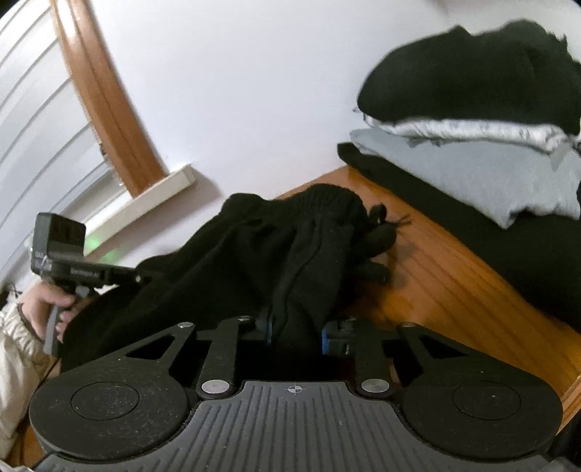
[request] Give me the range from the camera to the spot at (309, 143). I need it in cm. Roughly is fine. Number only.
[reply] 40
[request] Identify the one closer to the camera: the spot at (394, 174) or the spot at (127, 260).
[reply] spot at (394, 174)
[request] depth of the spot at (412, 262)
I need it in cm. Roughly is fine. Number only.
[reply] 19
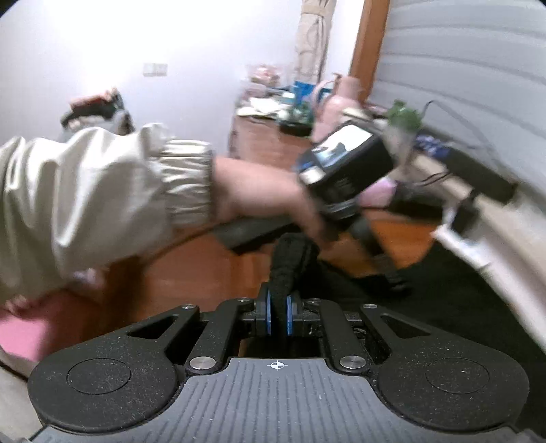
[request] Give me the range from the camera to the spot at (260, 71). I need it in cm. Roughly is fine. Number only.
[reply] 131
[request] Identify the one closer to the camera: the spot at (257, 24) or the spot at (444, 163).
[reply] spot at (444, 163)
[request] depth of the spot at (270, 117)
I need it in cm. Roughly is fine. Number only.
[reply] 97
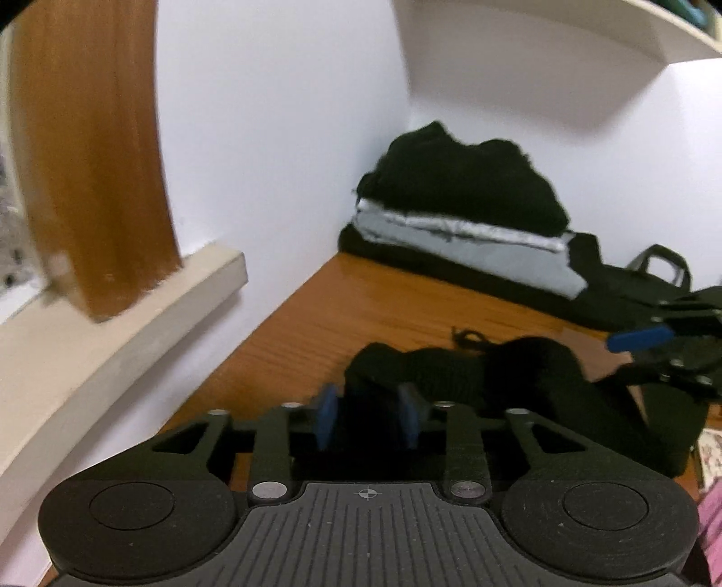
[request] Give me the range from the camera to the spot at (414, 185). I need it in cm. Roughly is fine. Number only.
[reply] 46
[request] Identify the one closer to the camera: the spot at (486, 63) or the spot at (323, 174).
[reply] spot at (323, 174)
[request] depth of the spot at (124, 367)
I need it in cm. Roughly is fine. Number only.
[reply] 16
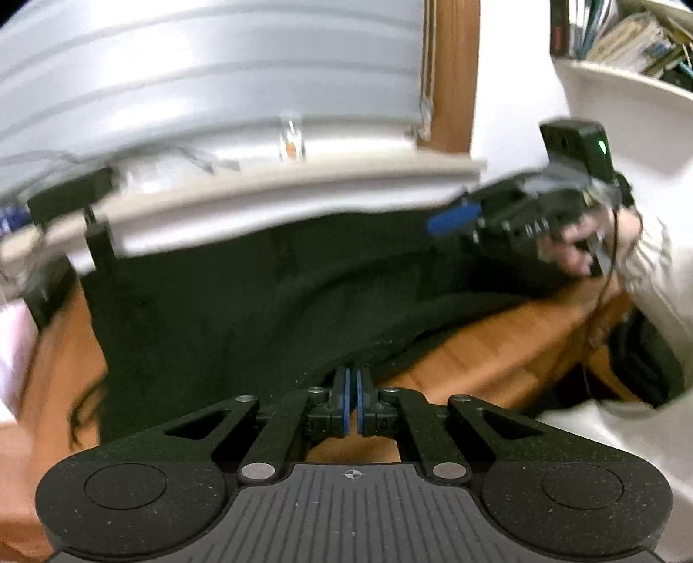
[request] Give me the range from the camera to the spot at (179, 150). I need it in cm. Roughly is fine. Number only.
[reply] 49
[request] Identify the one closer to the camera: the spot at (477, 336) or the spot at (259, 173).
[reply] spot at (477, 336)
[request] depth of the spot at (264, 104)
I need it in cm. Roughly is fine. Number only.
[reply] 52
